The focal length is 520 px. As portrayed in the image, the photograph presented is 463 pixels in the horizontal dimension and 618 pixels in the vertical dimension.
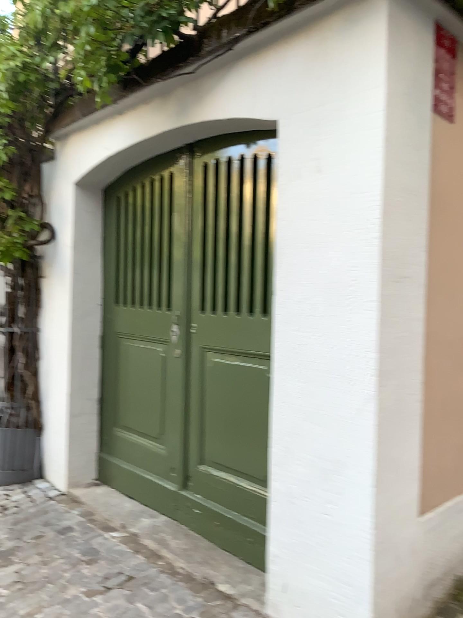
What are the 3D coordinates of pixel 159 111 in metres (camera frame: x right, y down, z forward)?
(-0.35, -0.93, 2.51)

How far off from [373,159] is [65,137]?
7.58 feet

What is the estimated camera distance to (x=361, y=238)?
1610 mm

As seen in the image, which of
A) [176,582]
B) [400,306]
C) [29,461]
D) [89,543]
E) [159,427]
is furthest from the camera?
[29,461]

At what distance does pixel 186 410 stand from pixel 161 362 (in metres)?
0.32

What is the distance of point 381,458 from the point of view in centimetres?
155

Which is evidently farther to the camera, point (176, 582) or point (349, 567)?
point (176, 582)

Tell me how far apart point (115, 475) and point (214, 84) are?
2263mm

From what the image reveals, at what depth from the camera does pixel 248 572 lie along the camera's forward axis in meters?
2.15

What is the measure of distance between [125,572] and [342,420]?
1.26m

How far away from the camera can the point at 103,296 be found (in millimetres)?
3242

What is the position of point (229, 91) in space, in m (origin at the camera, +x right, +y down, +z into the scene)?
(-0.01, -0.86, 2.12)

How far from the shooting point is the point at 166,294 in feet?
9.12

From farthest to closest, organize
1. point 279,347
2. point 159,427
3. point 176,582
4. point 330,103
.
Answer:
point 159,427 > point 176,582 > point 279,347 > point 330,103

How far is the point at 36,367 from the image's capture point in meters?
3.42

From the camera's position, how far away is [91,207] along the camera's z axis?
124 inches

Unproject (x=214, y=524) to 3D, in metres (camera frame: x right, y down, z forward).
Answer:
(-0.08, 1.04, 2.43)

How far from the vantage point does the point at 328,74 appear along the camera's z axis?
67.8 inches

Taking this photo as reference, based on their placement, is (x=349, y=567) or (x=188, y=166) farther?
(x=188, y=166)

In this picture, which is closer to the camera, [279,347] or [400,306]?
[400,306]

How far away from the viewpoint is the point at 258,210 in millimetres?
2264

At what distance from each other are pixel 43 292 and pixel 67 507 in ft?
4.47

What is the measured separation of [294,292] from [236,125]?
0.77 meters
